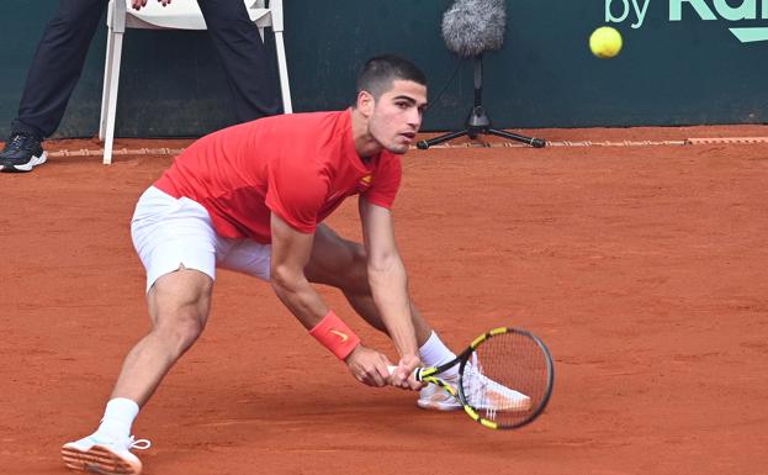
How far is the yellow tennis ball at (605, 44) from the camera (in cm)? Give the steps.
Opposite edges: (588, 42), (623, 42)
Real size ≈ 20.2 cm
Size in the image = 623 - 588 = 35 px
Focal length ≈ 3250 px
Distance from the camera = focal length × real size / size in the image = 3250 × 20.2 / 35 = 1875.7 cm
